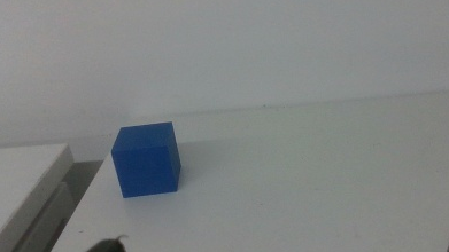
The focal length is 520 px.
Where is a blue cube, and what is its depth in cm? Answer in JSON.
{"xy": [147, 158], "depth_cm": 46.7}
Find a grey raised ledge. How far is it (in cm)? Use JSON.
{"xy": [13, 236], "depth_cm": 46.1}
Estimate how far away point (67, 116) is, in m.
0.65
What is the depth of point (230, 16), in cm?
59.0
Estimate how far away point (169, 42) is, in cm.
60.4
